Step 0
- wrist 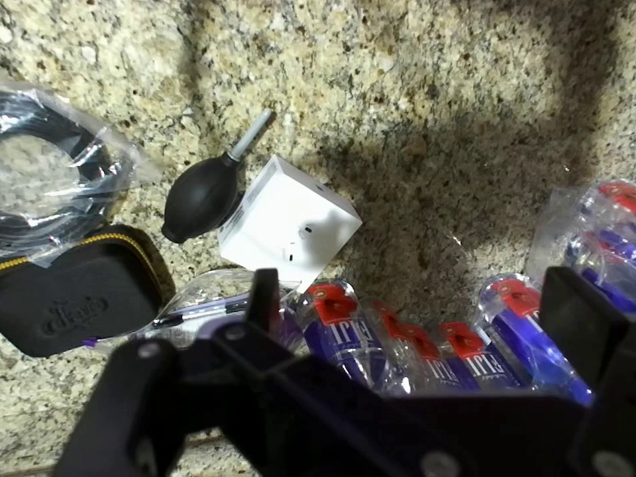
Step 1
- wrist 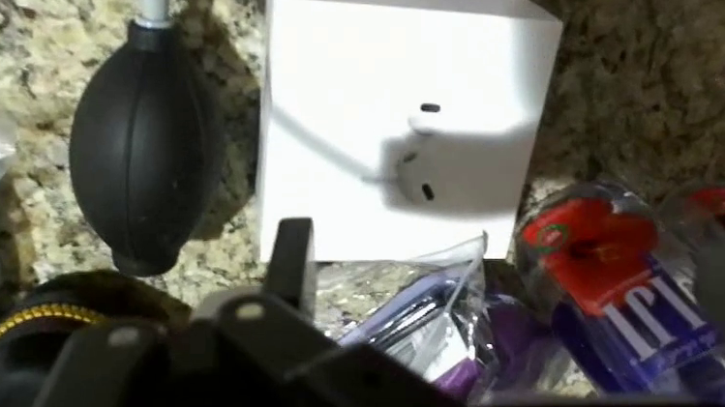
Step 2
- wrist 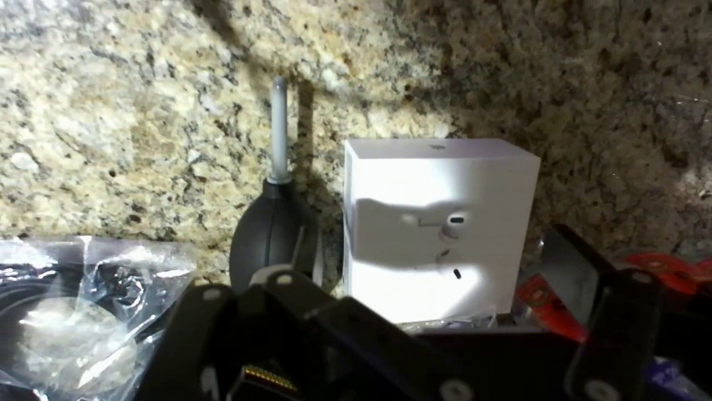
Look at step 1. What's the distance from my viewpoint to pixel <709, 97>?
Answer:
Pixel <709, 97> sits about 13.0 inches away.
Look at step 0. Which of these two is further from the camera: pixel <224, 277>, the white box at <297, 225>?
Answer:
Pixel <224, 277> is more distant.
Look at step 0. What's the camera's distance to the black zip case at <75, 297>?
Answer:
It's roughly 16.6 inches from the lens.
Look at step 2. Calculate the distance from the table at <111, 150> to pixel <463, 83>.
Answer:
Looks like 8.0 inches.
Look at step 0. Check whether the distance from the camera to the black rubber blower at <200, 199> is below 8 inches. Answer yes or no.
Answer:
no
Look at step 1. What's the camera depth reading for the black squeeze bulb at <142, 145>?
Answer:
Close to 9.4 inches.
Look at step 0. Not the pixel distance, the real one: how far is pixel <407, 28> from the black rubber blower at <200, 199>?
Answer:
Best guess: 9.4 inches.
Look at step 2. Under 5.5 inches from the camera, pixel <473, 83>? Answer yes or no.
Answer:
no
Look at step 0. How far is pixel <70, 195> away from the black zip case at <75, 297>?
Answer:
About 3.5 inches, straight-line.
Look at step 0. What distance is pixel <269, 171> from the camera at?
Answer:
It's roughly 17.9 inches from the lens.
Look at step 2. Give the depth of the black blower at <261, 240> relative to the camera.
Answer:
Roughly 8.4 inches from the viewpoint.
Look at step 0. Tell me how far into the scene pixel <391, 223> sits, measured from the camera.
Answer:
Around 21.5 inches.
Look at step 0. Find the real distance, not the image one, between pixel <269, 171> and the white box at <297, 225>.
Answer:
Close to 2.3 inches.
